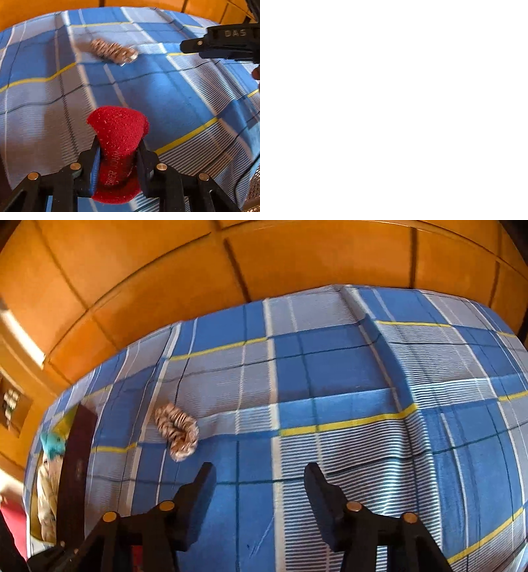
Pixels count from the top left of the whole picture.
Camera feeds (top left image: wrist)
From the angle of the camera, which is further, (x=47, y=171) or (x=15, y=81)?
(x=15, y=81)

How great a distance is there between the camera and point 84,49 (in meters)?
0.229

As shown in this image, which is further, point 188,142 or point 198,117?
point 198,117

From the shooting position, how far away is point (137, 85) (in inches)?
7.90

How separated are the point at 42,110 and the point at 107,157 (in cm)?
11.9

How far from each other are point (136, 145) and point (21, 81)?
0.198 metres

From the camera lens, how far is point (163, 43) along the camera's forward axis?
29.6 cm

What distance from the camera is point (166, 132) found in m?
0.166

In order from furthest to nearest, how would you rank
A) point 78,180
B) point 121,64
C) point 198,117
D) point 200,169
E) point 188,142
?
point 121,64 → point 198,117 → point 188,142 → point 200,169 → point 78,180

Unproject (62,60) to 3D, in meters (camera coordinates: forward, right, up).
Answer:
(0.207, -0.111, 0.075)

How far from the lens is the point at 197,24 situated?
444mm

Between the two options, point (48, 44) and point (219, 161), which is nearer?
point (219, 161)

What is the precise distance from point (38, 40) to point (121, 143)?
294 millimetres

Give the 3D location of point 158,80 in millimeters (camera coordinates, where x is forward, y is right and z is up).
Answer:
(217, 46, 40)

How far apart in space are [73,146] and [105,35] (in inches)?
9.15

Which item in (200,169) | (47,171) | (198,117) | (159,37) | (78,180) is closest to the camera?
(78,180)

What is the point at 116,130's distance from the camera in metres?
0.101

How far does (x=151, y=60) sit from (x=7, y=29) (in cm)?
42.0

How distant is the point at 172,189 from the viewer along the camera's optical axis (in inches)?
2.31

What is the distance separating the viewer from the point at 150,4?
446 millimetres

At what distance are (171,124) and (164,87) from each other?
0.205 ft

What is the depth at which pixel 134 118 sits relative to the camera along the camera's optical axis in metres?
0.111

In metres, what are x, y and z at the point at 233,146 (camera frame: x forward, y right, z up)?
(0.158, 0.151, -0.059)
